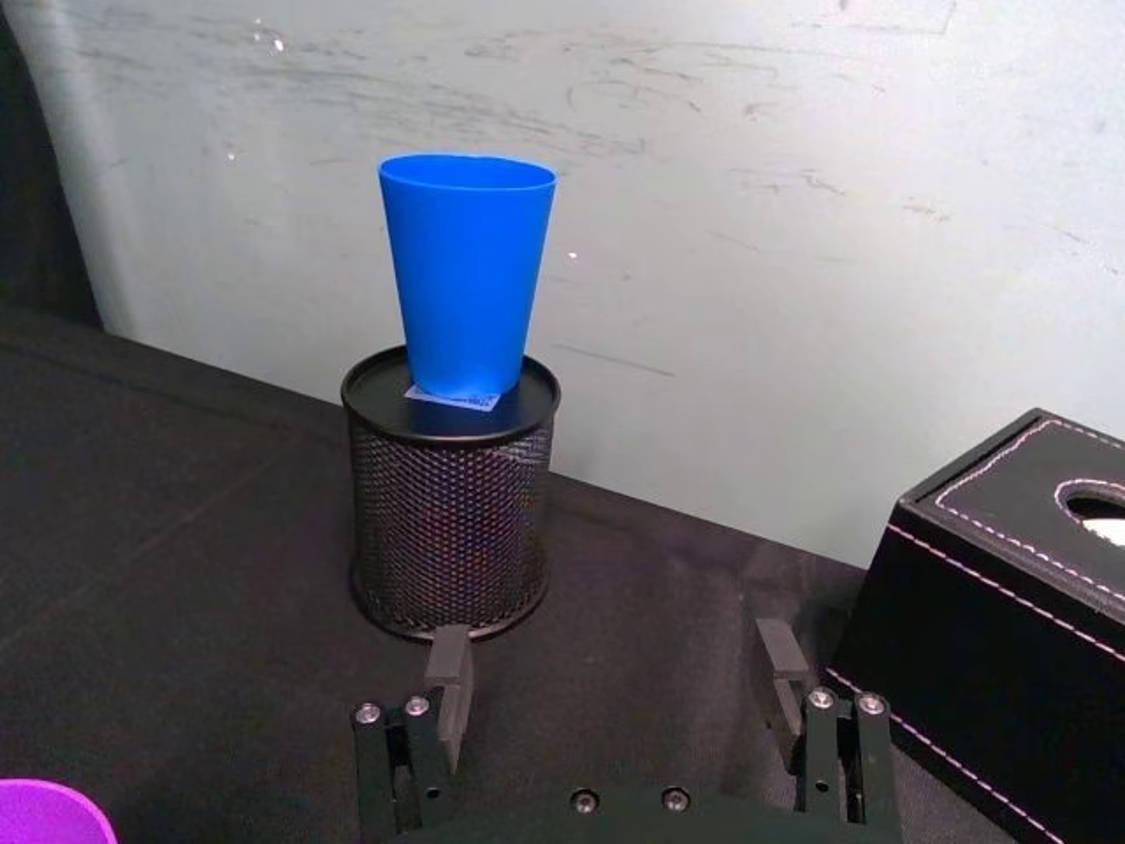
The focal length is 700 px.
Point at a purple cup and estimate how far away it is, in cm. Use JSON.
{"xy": [41, 813], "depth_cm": 19.7}
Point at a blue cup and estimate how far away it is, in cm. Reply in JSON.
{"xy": [466, 215], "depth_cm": 22.2}
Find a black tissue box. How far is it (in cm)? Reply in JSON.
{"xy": [987, 625], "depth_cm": 21.6}
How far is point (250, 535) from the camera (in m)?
0.326
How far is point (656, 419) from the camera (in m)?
0.654
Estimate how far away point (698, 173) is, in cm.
53.9
